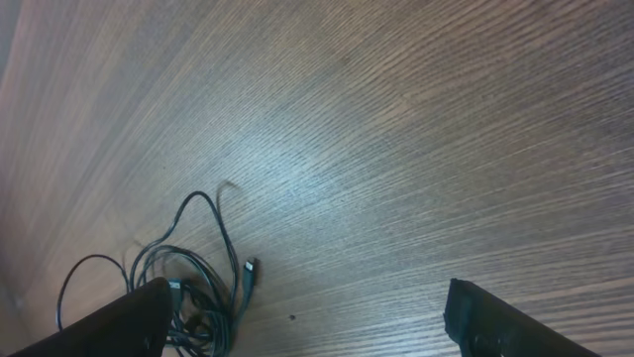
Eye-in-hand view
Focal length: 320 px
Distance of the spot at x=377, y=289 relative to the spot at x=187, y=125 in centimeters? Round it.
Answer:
21
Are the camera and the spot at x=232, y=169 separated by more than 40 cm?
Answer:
No
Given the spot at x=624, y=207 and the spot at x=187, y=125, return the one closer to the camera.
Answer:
spot at x=624, y=207
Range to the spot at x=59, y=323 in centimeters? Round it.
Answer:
60
